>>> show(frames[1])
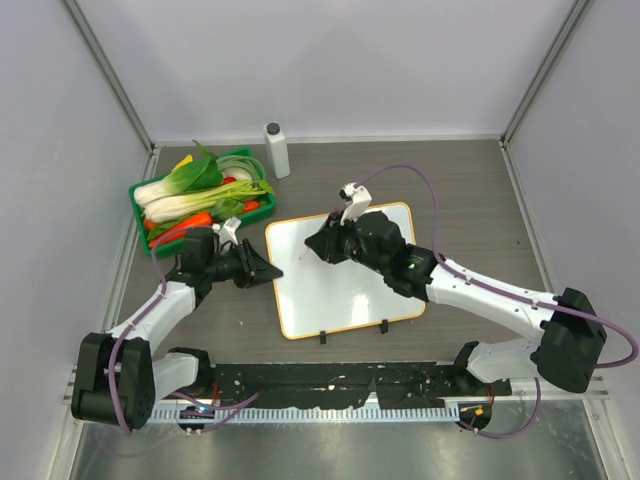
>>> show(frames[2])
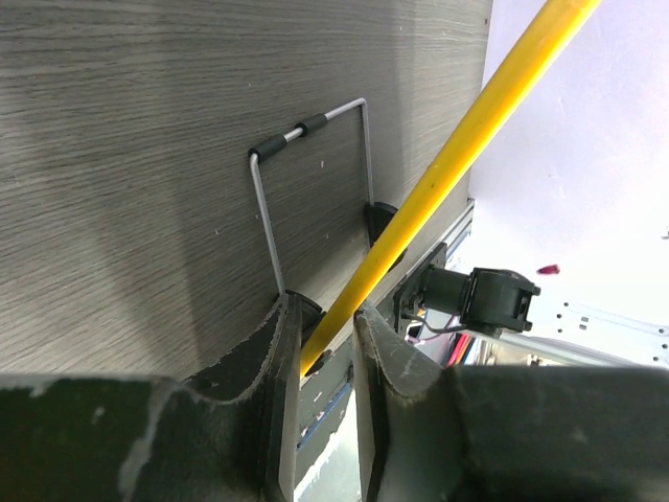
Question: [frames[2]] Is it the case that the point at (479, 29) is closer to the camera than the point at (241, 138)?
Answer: No

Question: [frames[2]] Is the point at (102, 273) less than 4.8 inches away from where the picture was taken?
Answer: No

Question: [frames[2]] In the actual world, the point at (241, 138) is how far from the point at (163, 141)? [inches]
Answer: Roughly 2.1 inches in a straight line.

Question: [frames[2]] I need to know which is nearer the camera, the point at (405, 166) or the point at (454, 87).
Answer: The point at (405, 166) is closer.

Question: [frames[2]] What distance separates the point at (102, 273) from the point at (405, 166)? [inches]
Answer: Looks like 13.9 inches.

